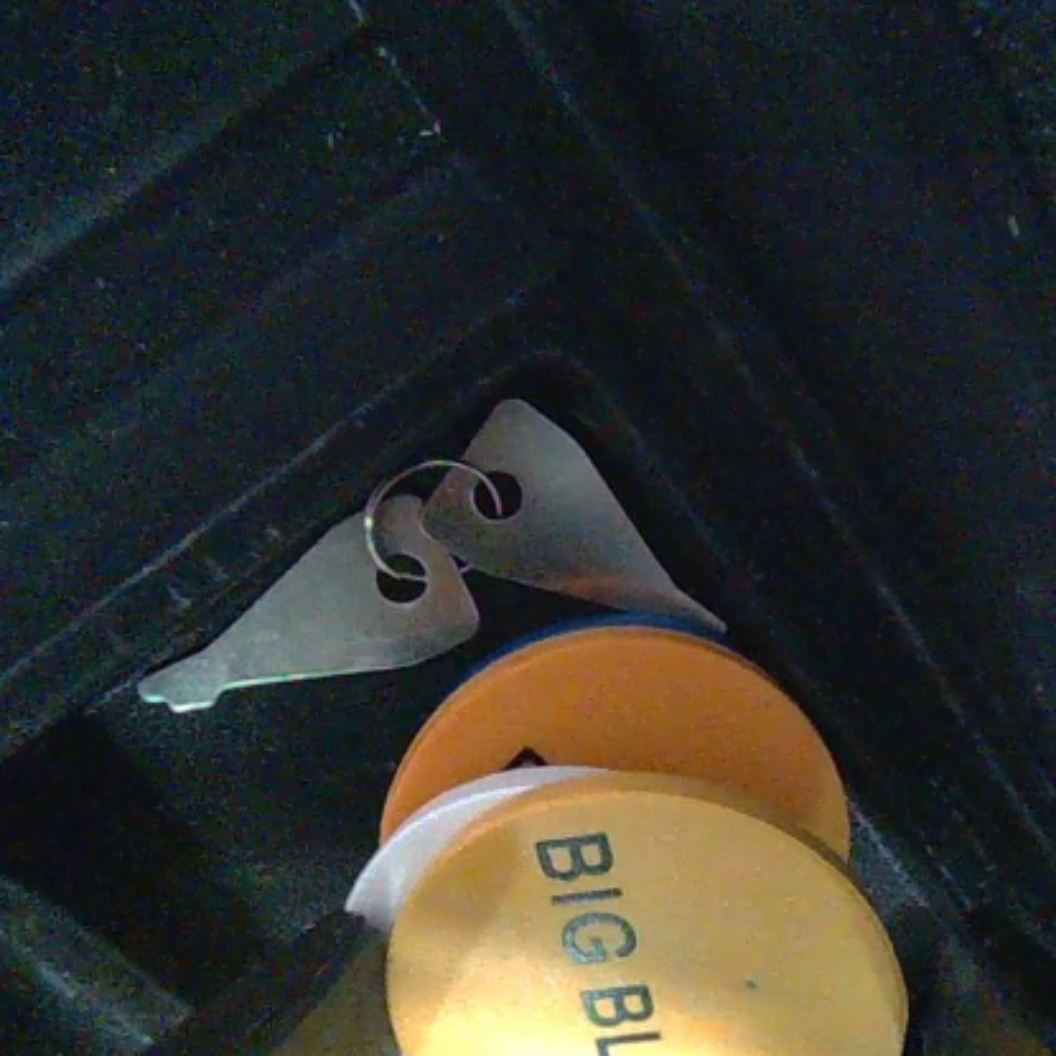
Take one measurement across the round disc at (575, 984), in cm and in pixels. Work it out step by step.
Actual span ≈ 4.6 cm
Edges: (387, 974), (905, 1003)
Span in pixels = √((905 - 387)² + (1003 - 974)²) = 519 px
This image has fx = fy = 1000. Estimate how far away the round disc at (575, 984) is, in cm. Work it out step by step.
Depth = focal length × actual span / span in pixels = 1000 × 4.6 / 519 = 8.9 cm
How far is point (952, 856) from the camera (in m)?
0.10
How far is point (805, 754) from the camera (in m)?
0.10
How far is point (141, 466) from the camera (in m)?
0.09
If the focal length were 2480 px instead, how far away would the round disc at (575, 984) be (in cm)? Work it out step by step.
Depth = focal length × actual span / span in pixels = 2480 × 4.6 / 519 = 22.0 cm
